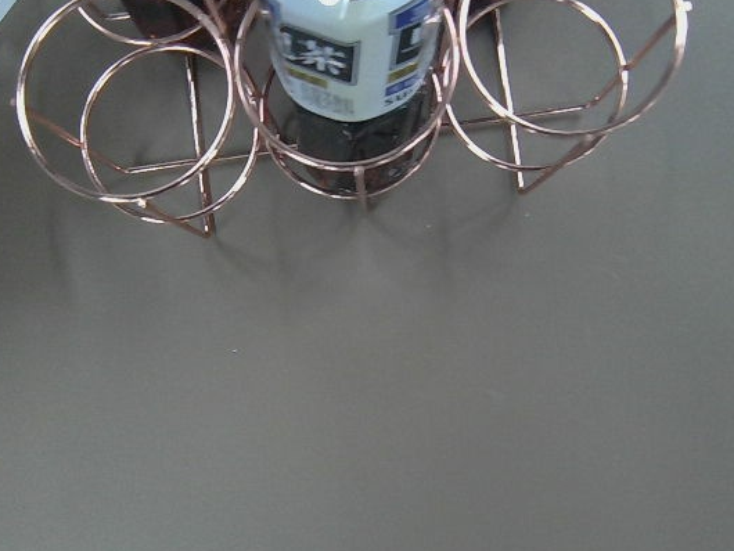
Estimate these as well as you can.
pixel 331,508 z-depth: 14.7 in
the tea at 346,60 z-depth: 9.1 in
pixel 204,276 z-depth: 15.0 in
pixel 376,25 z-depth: 8.4 in
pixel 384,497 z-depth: 14.7 in
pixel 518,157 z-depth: 15.2 in
